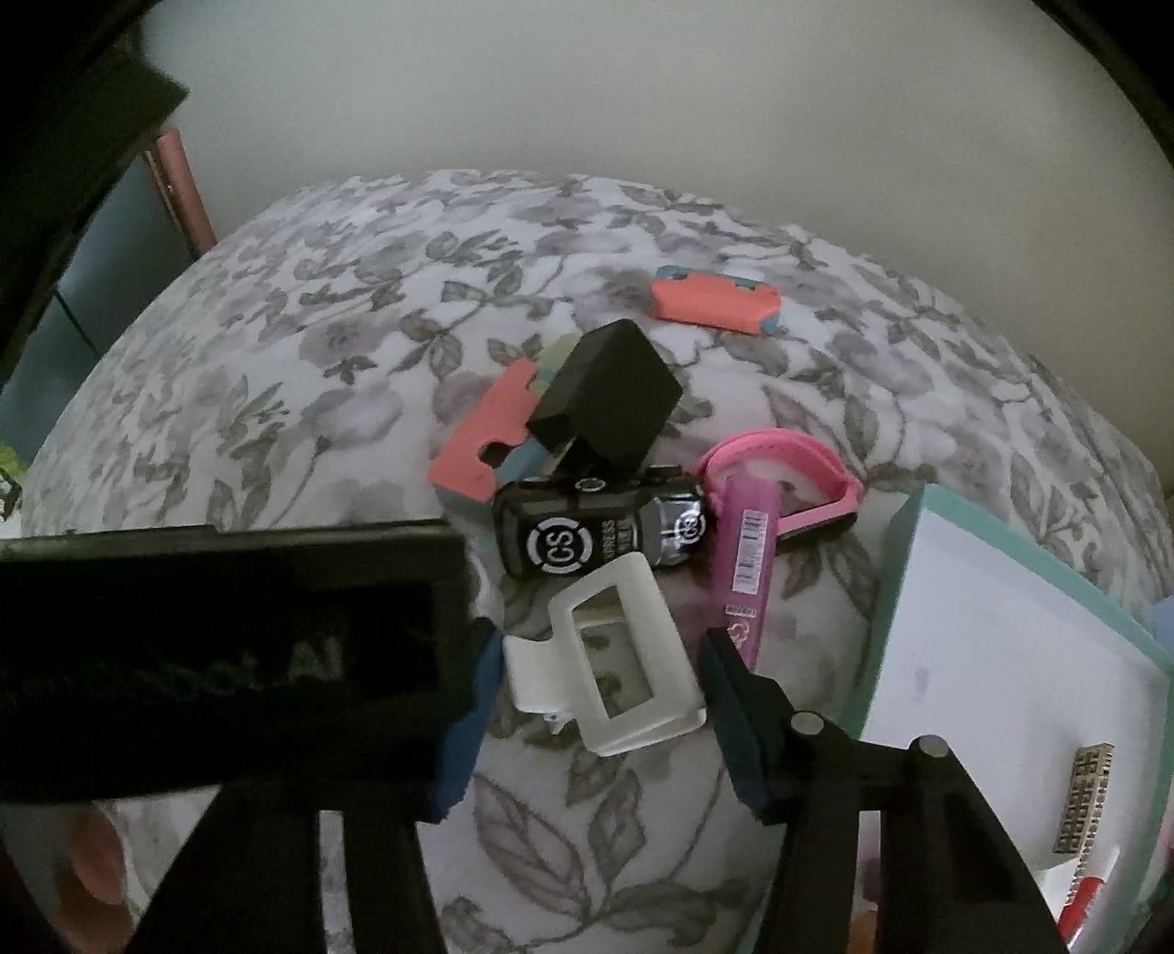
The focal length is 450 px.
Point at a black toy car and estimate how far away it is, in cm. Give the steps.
Position in the image: (602, 529)
Opposite edges: (496, 532), (704, 512)
Apparent size = sqrt((704 - 496)^2 + (532 - 512)^2) = 209 px
Actual size: about 6.8 cm
Distance from the camera = focal length * actual size / apparent size = 450 * 6.8 / 209 = 14.6 cm
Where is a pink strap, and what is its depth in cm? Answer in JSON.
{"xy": [793, 478], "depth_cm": 17.6}
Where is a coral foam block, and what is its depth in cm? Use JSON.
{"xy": [487, 434], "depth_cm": 16.8}
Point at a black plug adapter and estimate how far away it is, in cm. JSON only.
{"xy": [608, 400], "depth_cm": 15.4}
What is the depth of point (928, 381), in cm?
20.6
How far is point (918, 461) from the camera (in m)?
0.177
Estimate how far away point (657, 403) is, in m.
0.170
